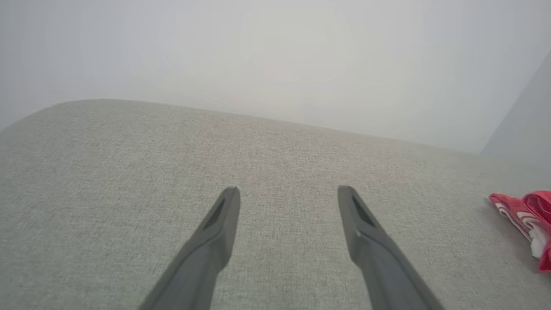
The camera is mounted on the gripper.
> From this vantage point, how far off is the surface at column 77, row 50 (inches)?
That's 21.0 inches.
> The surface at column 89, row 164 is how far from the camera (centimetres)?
It's 26.0 centimetres away.
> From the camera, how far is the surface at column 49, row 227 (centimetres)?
19.5 centimetres.
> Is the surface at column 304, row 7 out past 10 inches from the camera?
Yes
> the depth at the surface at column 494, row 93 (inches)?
The surface at column 494, row 93 sits about 23.1 inches away.
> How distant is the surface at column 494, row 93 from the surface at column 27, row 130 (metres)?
Roughly 0.924 metres in a straight line.
